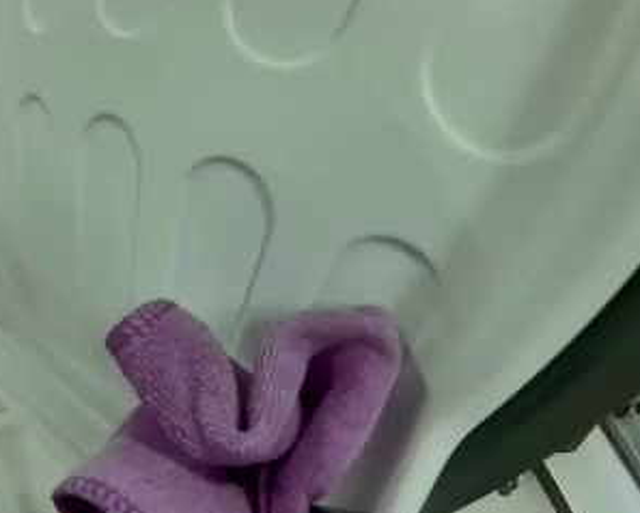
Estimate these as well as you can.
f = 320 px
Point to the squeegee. I can't tell, because I don't see any squeegee.
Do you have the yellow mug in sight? No
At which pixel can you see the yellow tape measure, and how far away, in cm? The camera can't see the yellow tape measure from here.
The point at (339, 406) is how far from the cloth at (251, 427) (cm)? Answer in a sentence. The vector from the cloth at (251, 427) to the point at (339, 406) has a length of 2.8cm.
